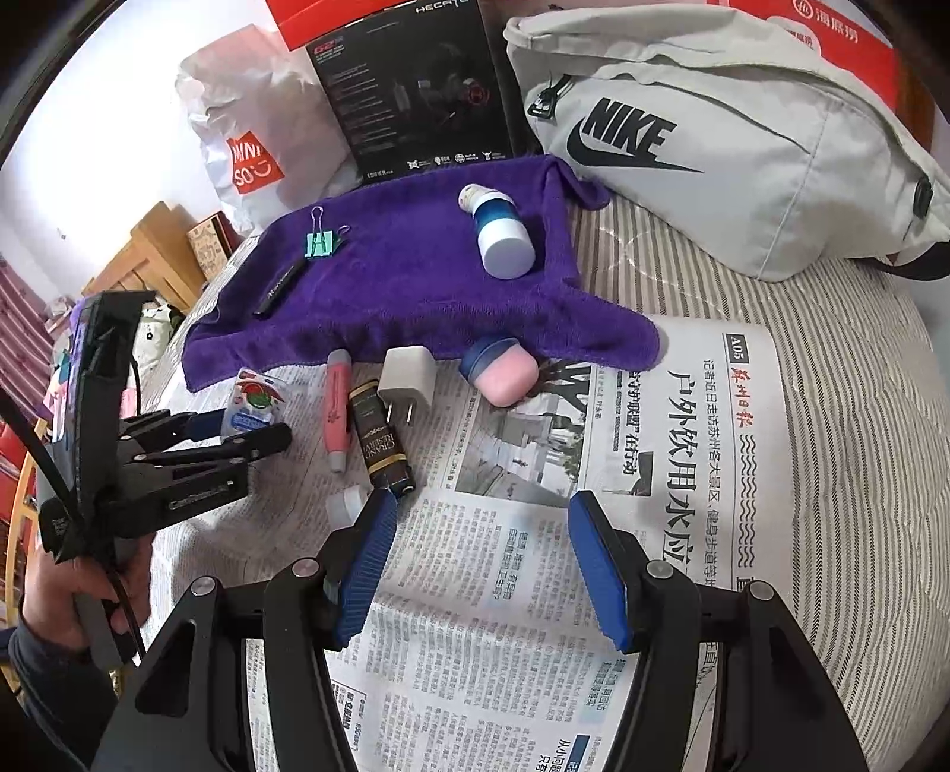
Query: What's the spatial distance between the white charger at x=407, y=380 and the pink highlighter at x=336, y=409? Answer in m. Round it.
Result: Around 0.05 metres, point to point.
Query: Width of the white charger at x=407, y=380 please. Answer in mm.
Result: I'd say 31 millimetres.
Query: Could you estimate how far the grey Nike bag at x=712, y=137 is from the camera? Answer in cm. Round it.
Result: Around 15 centimetres.
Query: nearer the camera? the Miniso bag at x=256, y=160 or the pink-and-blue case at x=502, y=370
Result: Closer: the pink-and-blue case
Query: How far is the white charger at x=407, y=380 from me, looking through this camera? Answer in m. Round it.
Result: Roughly 0.19 metres.
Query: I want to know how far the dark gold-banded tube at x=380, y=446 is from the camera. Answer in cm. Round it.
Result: Roughly 19 centimetres from the viewpoint.
